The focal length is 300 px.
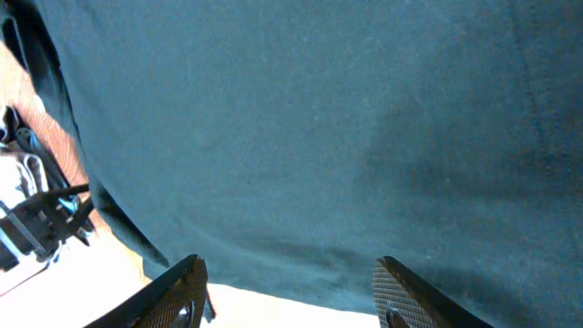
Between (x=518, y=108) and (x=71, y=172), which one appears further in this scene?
(x=71, y=172)

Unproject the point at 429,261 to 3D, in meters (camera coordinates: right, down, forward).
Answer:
(0.085, 0.060, 0.178)

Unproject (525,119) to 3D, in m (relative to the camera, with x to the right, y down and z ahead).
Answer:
(0.100, -0.018, 0.124)

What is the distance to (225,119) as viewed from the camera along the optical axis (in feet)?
0.758

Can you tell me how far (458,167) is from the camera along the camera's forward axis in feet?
0.484

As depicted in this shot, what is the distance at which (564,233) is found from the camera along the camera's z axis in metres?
0.133

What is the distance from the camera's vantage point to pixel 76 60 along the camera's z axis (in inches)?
12.66

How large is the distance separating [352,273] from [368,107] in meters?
0.129

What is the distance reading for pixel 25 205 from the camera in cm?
36.3

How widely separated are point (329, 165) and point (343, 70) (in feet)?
0.202

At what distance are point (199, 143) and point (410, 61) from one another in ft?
0.613

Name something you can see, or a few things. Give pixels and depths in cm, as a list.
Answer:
- fabric (301, 119): 19.3 cm

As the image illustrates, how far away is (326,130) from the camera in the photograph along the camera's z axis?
185 millimetres

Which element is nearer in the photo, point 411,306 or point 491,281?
point 411,306

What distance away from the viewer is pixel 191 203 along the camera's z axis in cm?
31.0

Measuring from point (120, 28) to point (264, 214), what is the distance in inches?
8.11

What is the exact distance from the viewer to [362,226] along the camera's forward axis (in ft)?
0.648

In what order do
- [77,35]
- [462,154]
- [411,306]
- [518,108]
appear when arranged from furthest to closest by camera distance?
[77,35]
[462,154]
[518,108]
[411,306]
